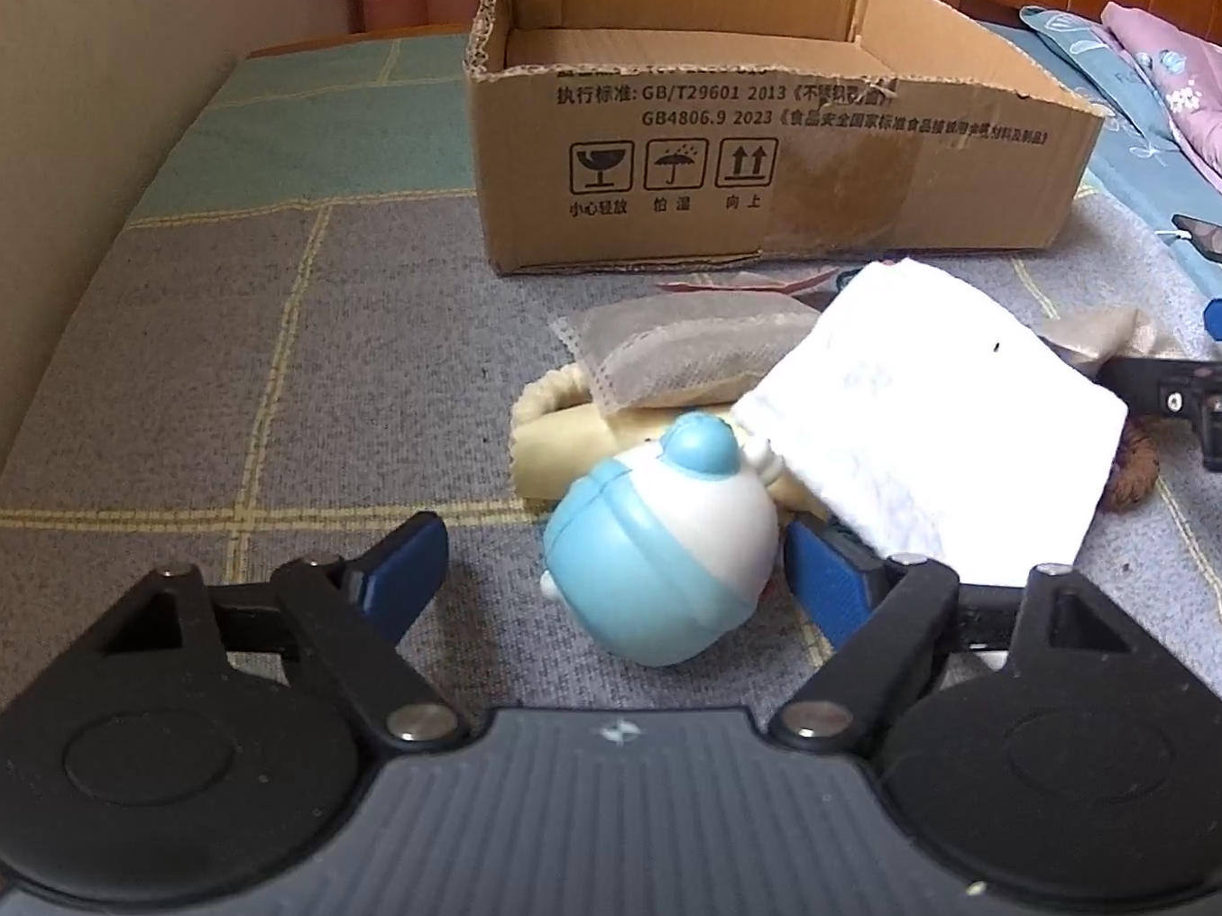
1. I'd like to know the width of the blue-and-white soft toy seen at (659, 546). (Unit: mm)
About 42 mm
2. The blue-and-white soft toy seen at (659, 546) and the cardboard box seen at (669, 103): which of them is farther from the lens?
The cardboard box
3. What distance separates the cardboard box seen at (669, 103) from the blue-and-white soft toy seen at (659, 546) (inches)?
About 5 in
